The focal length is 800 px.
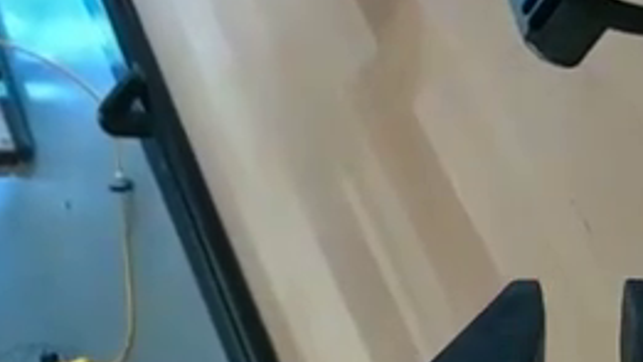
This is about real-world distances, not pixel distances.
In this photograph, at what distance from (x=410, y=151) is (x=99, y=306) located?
2.441 m

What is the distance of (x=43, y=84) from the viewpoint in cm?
311.0

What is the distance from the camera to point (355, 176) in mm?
609

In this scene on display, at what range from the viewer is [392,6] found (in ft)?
1.884

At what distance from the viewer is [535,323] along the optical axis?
88 mm

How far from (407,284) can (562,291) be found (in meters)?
0.131

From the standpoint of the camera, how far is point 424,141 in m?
0.555

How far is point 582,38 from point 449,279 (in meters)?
0.297

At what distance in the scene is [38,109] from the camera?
3132 millimetres

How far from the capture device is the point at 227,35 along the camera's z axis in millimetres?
728

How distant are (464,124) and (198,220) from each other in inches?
11.88

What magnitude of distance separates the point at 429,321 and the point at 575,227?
0.455 feet

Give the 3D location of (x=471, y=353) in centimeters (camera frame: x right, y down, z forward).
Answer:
(1.5, 1.7, 7.9)

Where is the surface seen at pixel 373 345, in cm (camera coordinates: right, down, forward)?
(4.1, 12.3, 60.1)

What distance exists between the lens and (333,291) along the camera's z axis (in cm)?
63.3

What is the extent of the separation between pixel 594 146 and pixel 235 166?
35.9cm

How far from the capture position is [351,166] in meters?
0.614

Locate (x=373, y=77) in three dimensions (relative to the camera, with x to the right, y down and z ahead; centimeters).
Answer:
(4.0, -7.6, 59.2)

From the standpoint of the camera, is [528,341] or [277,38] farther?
[277,38]
